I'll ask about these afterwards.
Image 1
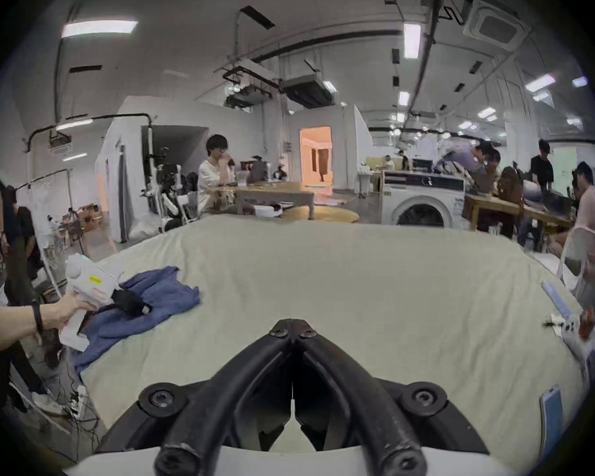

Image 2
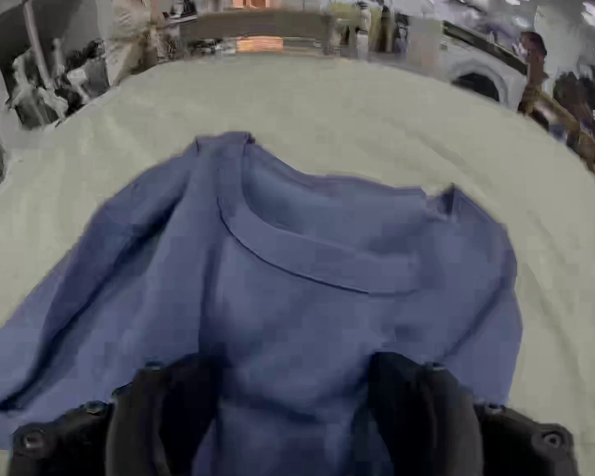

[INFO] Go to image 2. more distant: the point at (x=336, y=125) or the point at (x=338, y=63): the point at (x=338, y=63)
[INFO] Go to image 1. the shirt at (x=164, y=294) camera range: 39cm
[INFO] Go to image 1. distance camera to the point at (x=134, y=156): 260cm
